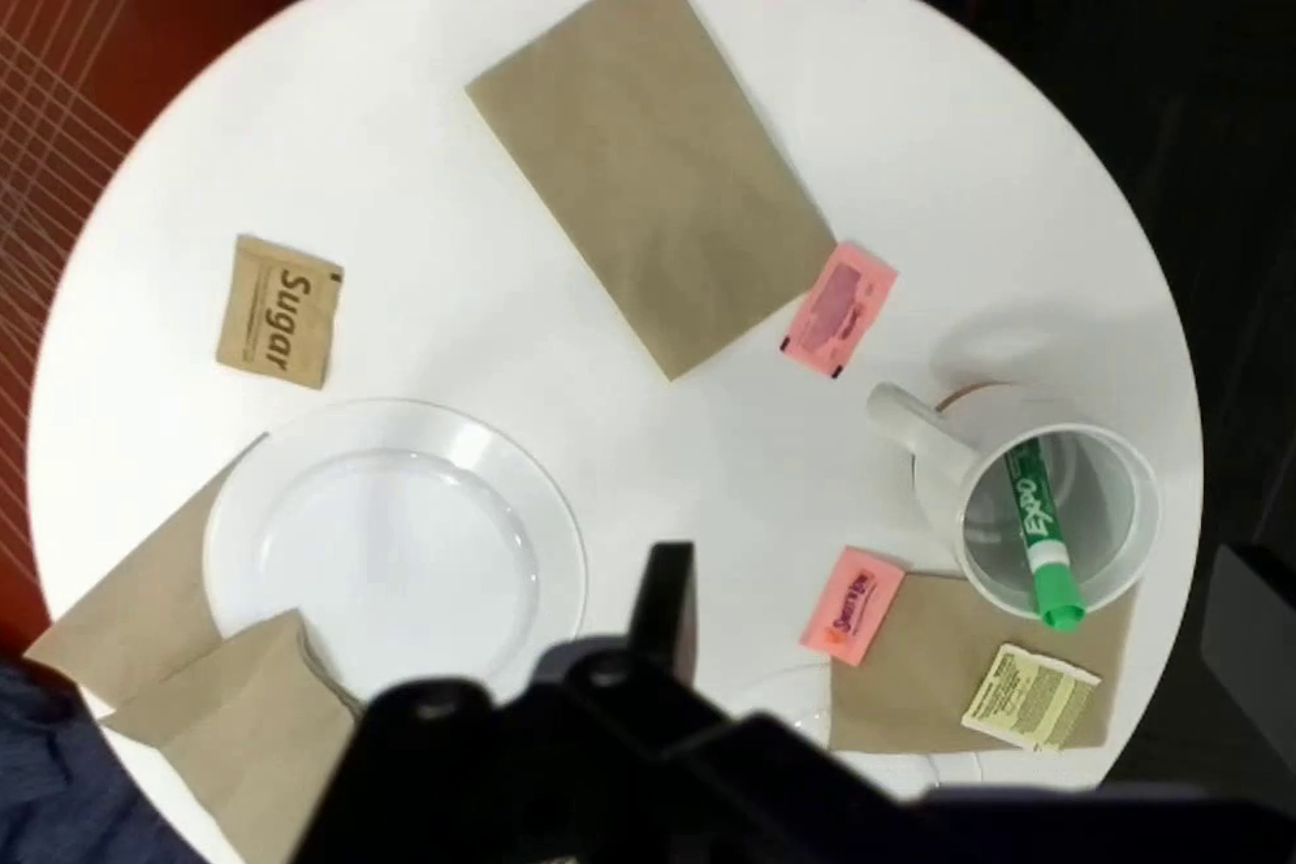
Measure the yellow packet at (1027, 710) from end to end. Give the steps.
Physical span: about 5.7 cm
Opposite edges: (1013, 746), (1048, 657)
Span in the image = sqrt((1048 - 1013)^2 + (746 - 657)^2) = 96 px
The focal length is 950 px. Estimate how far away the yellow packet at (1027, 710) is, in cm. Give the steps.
Distance from the camera = focal length * physical span / span in the image = 950 * 5.7 / 96 = 56.4 cm
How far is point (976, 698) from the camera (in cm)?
54.0
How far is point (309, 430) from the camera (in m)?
0.463
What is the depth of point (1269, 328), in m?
1.276
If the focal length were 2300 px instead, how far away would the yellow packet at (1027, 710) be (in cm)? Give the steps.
Distance from the camera = focal length * physical span / span in the image = 2300 * 5.7 / 96 = 136.6 cm
